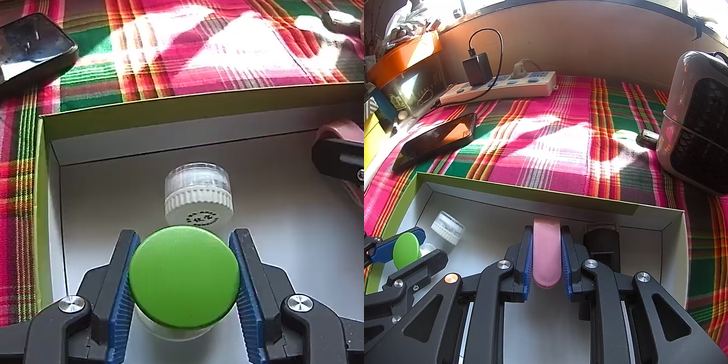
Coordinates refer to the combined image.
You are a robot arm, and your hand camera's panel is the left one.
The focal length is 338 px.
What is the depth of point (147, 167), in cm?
16.1
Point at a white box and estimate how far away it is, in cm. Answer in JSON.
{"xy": [293, 132], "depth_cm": 18.0}
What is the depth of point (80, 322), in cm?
7.2
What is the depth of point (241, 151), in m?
0.171
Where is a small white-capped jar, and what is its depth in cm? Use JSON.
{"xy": [198, 193], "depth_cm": 12.4}
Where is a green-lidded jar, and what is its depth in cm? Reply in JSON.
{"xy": [184, 278], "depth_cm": 9.4}
